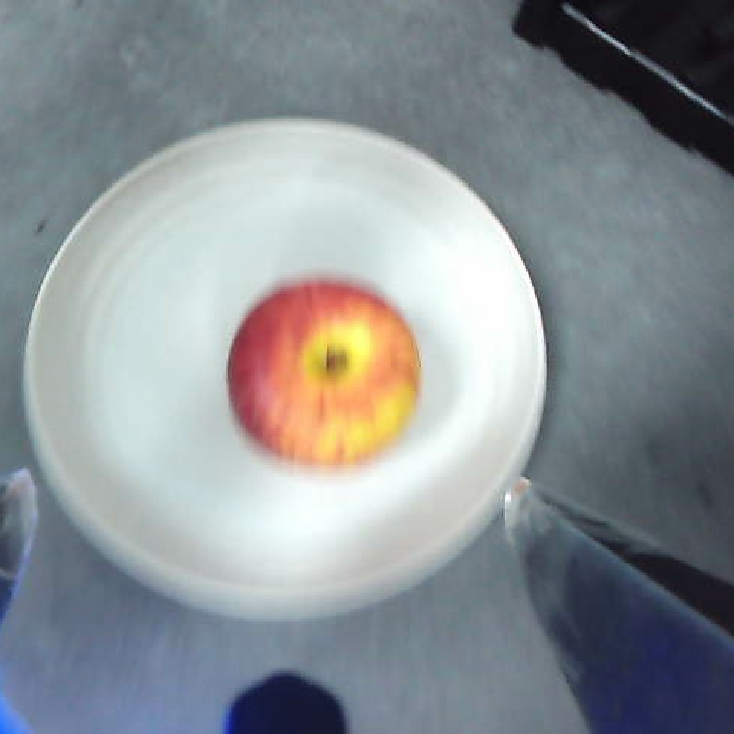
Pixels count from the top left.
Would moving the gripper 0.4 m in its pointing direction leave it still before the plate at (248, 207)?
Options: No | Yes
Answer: No
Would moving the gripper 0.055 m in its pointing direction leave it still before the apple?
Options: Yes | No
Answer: Yes
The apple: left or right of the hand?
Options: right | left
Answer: right
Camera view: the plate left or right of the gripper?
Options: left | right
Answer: left
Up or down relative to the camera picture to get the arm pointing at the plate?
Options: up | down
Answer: up
